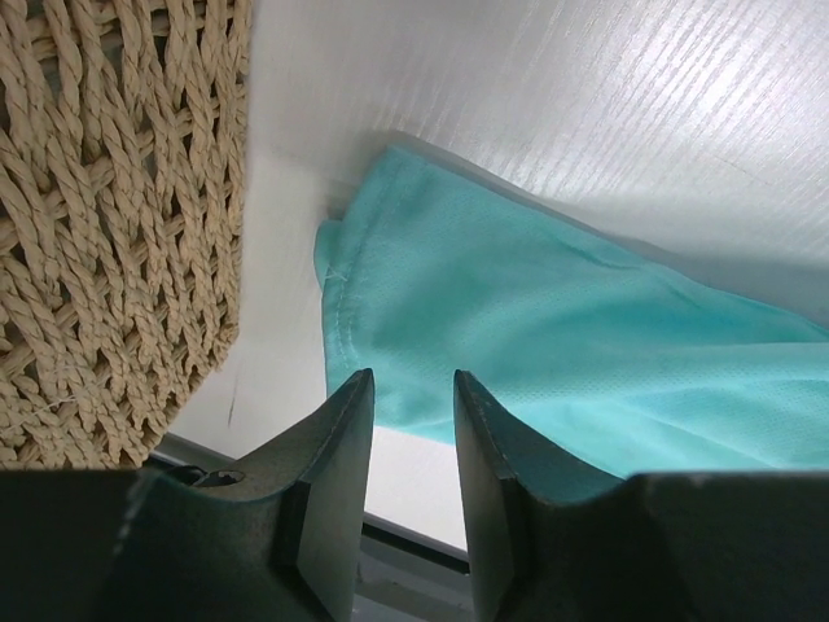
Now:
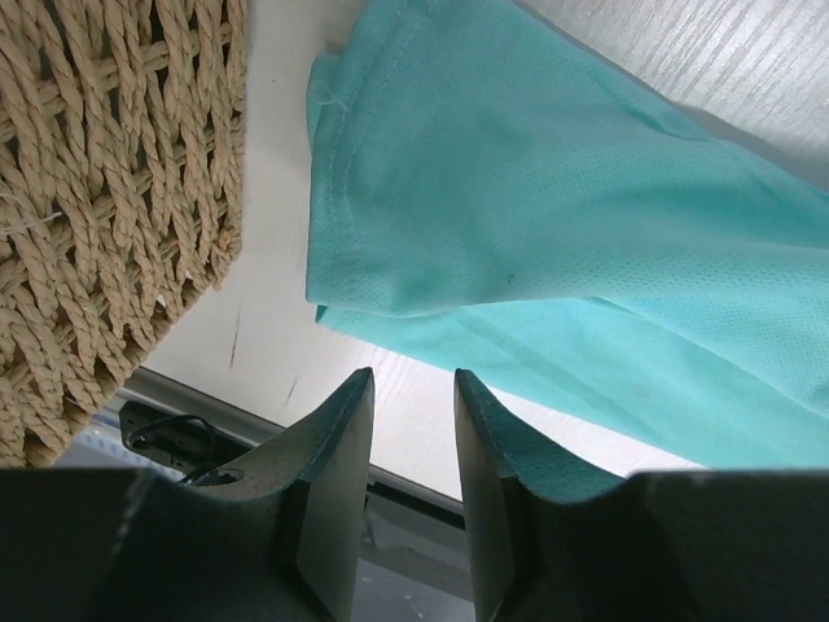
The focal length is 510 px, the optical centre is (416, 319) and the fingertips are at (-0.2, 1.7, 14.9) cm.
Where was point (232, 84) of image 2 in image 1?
[232, 220]
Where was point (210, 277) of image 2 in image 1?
[212, 363]
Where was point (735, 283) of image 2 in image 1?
[666, 383]
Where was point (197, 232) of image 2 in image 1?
[202, 334]
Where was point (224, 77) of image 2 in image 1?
[226, 217]
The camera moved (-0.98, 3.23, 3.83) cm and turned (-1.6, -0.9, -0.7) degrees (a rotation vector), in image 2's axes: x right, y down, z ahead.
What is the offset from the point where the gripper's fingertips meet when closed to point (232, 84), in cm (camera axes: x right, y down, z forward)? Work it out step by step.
Match in image 1: (232, 220)
Lens distortion: small
Corrected for the turn = (232, 220) rotated by (1.6, 0.9, 0.7) degrees = (241, 204)
Parallax in y = 204 - 84 = 120 px
Pixels from centre = 204 - 319 = -115 px
Depth = (focal length × move down - pixels from centre × move ahead) / parallax = (510 × 3.23 - (-115) × 3.83) / 120 = (1647.3 - (-440.45)) / 120 = 2087.75 / 120 = 17.4 cm
Right of the camera = (x - centre x) × depth / focal length = (232 - 416) × 17.4 / 510 = -6.3 cm
Down from the camera = (y - centre y) × depth / focal length = (84 - 319) × 17.4 / 510 = -8.0 cm
From the fingertips = (right, down, depth) - fingertips = (-6.3, -8.0, 17.4) - (-0.2, 1.7, 14.9) = (-6.1, -9.7, 2.5) cm
Between the fingers? no
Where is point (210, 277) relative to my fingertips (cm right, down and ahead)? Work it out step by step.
Match in image 1: (212, 363)
Lens distortion: small
Corrected for the turn = (212, 363) rotated by (1.6, 0.9, 0.7) degrees = (221, 346)
Parallax in y = 346 - 277 = 69 px
Pixels from centre = 346 - 319 = 27 px
Depth = (focal length × move down - pixels from centre × move ahead) / parallax = (510 × 3.23 - 27 × 3.83) / 69 = (1647.3 - 103.41) / 69 = 1543.89 / 69 = 22.4 cm
Right of the camera = (x - centre x) × depth / focal length = (210 - 416) × 22.4 / 510 = -9.0 cm
Down from the camera = (y - centre y) × depth / focal length = (277 - 319) × 22.4 / 510 = -1.8 cm
From the fingertips = (right, down, depth) - fingertips = (-9.0, -1.8, 22.4) - (-0.2, 1.7, 14.9) = (-8.8, -3.5, 7.5) cm
Between the fingers? no
